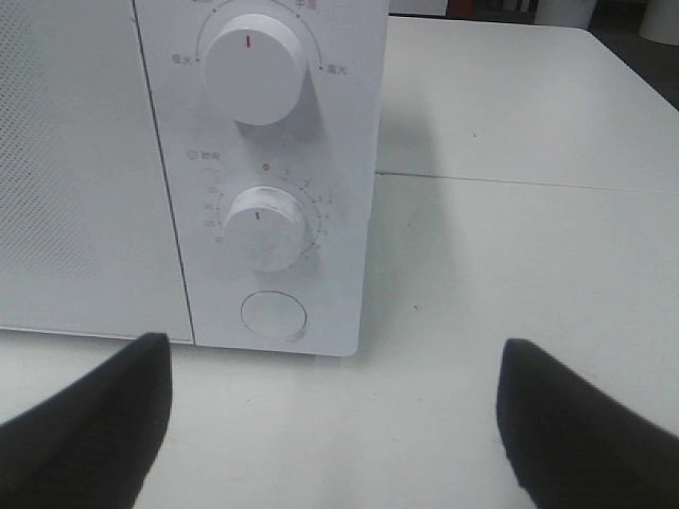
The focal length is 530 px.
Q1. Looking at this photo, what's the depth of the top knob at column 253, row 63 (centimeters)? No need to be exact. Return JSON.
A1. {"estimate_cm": 19}

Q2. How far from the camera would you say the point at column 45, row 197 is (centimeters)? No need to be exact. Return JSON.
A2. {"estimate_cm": 25}

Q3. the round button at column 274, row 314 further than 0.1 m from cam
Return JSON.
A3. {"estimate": true}

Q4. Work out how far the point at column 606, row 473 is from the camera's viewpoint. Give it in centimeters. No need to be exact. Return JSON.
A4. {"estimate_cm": 8}

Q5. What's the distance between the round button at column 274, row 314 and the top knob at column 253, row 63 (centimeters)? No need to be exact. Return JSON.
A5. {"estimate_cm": 14}

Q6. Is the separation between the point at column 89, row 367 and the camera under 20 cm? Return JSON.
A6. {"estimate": false}

